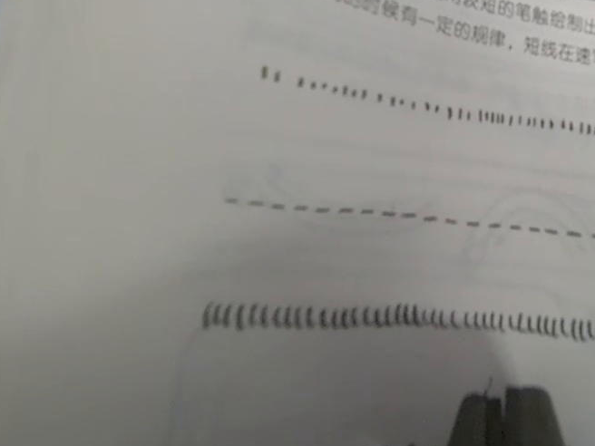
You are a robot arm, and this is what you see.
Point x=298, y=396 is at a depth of 9.9 cm.
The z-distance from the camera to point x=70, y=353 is 10.0 cm.
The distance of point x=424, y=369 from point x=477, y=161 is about 3.2 cm.
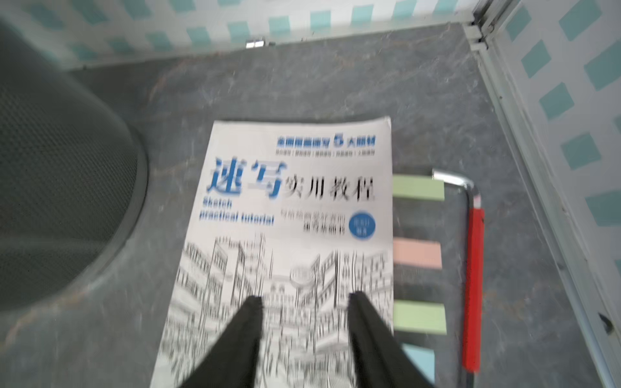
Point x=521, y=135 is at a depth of 25.5 cm.
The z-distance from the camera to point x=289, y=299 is 20.4 cm.
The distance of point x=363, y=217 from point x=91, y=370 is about 28.4 cm.
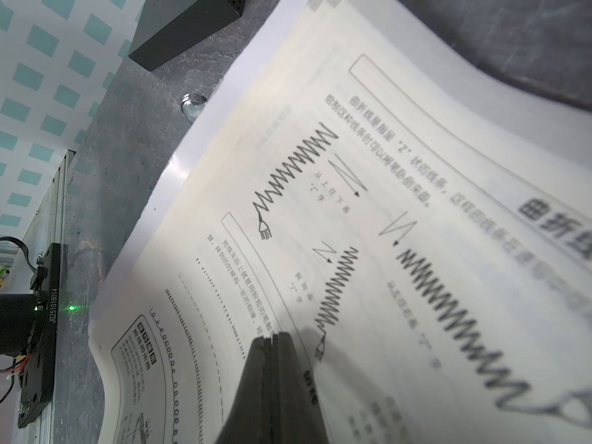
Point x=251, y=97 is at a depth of 12.0 cm.
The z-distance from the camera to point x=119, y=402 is 15.3 cm.
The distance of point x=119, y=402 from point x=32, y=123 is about 49.0 cm.
